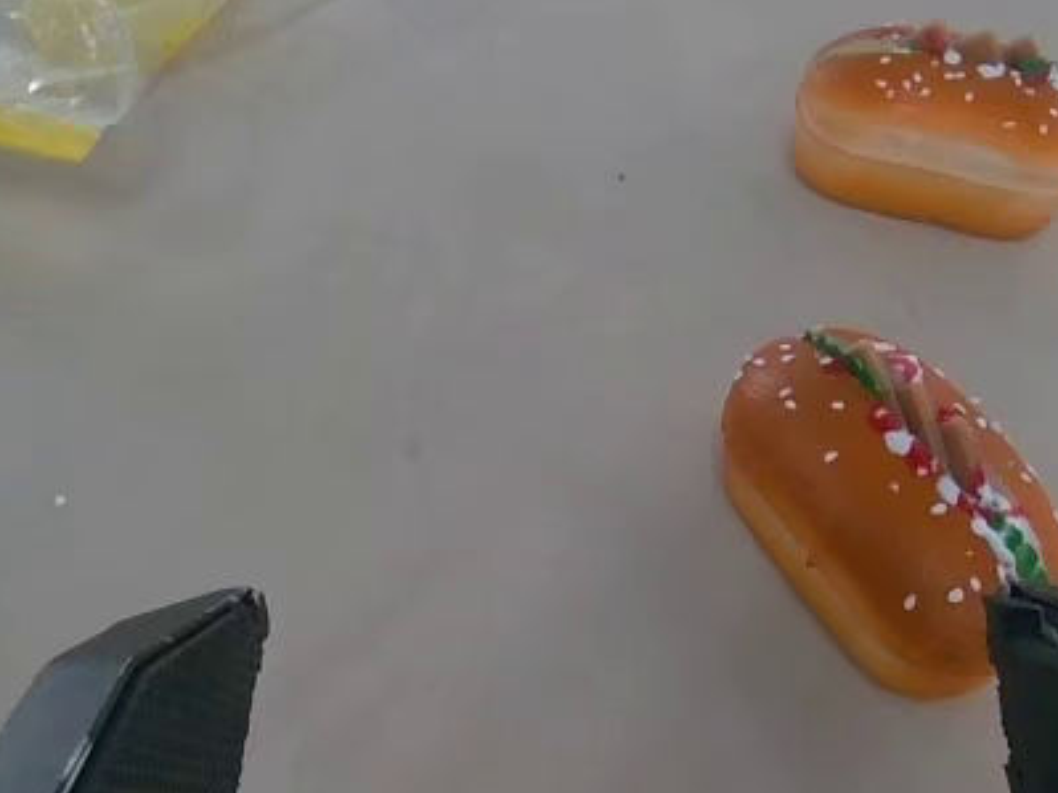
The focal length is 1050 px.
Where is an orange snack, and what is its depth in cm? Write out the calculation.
Pixel: (892, 526)
Opposite edges: (790, 581), (991, 420)
Span in pixels = √((991 - 790)² + (581 - 420)²) = 258 px
True span ≈ 4.9 cm
Depth = focal length · true span / span in pixels = 1050 · 4.9 / 258 = 19.9 cm
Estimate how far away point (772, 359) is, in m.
0.206
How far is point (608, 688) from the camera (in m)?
0.193
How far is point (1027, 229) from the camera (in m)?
0.277
